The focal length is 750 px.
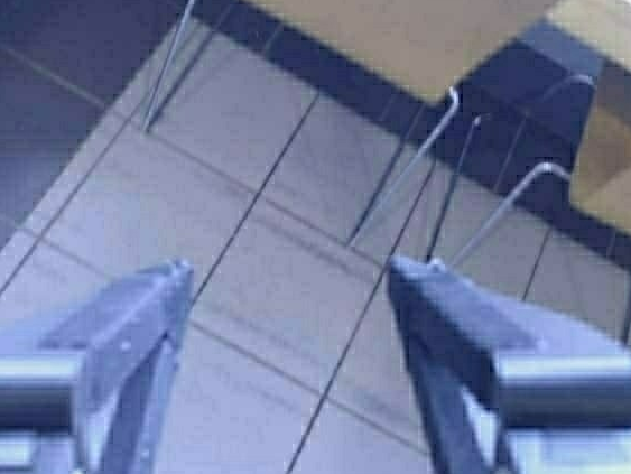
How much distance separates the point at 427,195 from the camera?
1.51 meters

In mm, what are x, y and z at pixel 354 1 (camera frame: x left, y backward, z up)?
(-49, -938, 295)

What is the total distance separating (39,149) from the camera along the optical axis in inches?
52.76

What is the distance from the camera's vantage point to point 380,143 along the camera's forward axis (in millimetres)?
1523

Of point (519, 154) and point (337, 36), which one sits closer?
point (337, 36)

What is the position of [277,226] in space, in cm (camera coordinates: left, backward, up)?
(7.2, -140.7, 1.9)

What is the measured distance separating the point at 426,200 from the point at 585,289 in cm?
36.9

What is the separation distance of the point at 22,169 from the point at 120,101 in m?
0.22

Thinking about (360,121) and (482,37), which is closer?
(482,37)

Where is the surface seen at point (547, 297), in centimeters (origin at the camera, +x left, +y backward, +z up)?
(-45.9, -147.7, -12.0)

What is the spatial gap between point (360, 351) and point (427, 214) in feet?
1.05

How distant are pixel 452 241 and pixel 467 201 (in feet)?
0.33

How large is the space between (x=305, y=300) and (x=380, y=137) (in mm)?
389

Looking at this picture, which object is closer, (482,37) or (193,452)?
(482,37)

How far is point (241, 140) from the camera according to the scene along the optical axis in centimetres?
144.8

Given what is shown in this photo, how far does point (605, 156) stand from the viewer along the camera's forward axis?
111.5 cm

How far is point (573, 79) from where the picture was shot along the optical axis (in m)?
1.43

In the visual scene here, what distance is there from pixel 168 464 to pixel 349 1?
0.78m

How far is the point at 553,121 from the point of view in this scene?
1.62 metres

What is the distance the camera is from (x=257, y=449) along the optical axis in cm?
125.5

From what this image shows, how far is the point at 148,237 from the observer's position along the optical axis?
133.9 centimetres
